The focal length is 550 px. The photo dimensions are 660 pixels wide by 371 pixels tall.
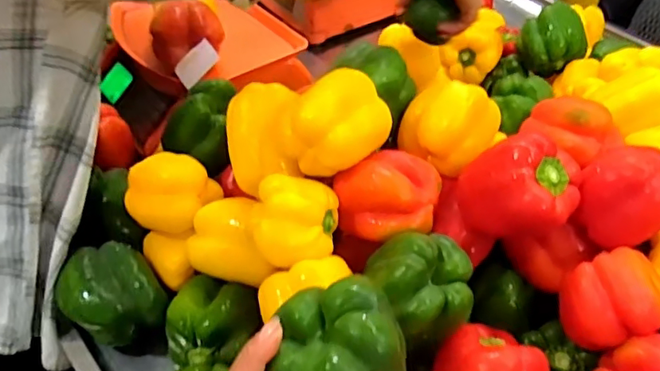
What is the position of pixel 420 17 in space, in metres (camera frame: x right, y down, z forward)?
(0.119, -0.220, 0.719)

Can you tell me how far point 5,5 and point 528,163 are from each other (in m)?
0.471

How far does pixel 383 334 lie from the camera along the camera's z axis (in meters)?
0.347

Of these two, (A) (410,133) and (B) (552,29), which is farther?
(B) (552,29)

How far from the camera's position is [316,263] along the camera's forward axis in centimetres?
47.9

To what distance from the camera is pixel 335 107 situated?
493 mm

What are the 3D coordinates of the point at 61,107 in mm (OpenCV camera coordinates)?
(-264, -77, 558)

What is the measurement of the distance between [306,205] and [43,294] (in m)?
0.318

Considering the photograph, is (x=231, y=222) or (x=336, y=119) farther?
(x=231, y=222)

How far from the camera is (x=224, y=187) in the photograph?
646mm

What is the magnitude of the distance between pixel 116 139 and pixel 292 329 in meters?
0.502

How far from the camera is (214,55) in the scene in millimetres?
754

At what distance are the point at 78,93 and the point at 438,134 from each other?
361mm

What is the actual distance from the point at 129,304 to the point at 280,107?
25.4 centimetres

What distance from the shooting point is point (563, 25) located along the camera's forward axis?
0.800 m

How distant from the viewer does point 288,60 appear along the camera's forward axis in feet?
2.797

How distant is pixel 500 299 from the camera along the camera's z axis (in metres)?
0.561

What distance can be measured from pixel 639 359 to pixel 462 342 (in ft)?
0.497

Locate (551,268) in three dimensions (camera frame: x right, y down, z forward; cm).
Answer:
(21.9, 8.2, 52.7)

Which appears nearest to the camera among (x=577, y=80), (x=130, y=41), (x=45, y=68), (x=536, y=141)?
(x=536, y=141)

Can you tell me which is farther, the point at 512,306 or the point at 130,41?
the point at 130,41

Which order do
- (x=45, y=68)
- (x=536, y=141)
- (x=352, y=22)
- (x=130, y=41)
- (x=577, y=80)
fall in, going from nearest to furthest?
(x=536, y=141) < (x=45, y=68) < (x=577, y=80) < (x=130, y=41) < (x=352, y=22)

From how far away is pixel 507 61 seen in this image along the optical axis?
88.0 centimetres
